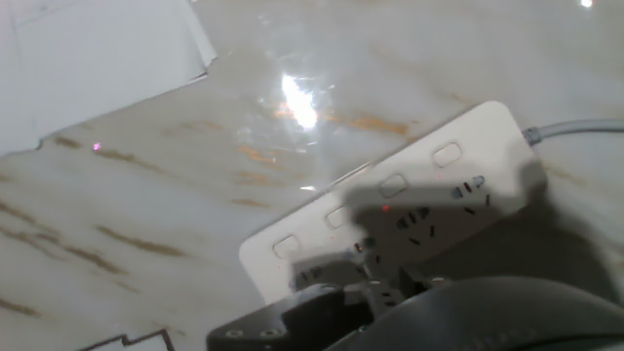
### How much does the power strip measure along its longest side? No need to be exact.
The estimate for the length of the power strip is 20cm.

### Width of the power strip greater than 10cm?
No.

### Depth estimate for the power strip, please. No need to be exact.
The z-distance from the camera to the power strip is 30cm.

